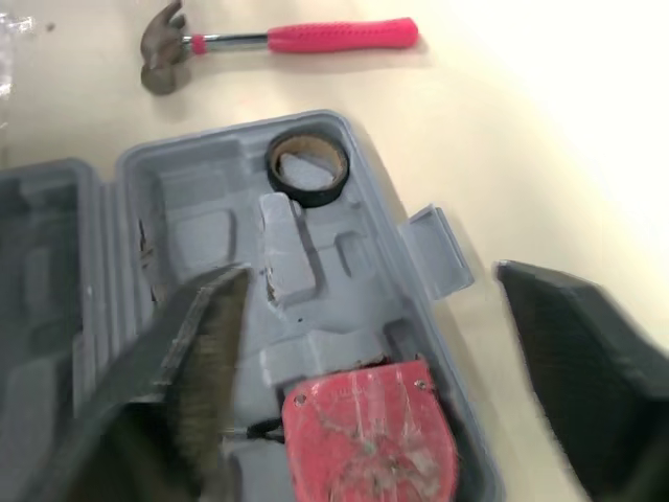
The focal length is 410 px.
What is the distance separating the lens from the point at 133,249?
0.187 metres

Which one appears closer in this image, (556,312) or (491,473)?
(556,312)

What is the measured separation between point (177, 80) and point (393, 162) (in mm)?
148

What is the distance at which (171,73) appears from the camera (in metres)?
0.259

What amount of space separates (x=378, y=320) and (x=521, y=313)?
0.095 meters

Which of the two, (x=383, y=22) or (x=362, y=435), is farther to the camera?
(x=383, y=22)

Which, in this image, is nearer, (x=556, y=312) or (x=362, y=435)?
(x=556, y=312)

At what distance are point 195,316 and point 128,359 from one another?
1.3 centimetres

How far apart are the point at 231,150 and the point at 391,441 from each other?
16.0 cm

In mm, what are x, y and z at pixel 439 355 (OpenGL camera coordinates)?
(42, -44, -168)

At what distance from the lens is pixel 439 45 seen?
29.1 cm

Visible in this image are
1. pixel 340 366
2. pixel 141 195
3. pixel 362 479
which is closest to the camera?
pixel 362 479

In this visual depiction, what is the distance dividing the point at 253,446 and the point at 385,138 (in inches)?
6.96

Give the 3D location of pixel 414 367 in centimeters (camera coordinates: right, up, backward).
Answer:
(3.0, -4.8, -16.2)

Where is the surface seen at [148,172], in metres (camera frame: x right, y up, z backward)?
(-0.097, 0.038, -0.210)

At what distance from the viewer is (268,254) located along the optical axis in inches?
7.51

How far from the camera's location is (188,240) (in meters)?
0.195

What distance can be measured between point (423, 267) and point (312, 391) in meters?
0.075

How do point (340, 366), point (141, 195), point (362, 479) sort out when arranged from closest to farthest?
point (362, 479), point (340, 366), point (141, 195)

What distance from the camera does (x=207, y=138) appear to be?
21.2 cm

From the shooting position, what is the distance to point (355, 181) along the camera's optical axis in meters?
0.213

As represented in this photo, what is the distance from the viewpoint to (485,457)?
0.151m

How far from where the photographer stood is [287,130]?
0.714 ft
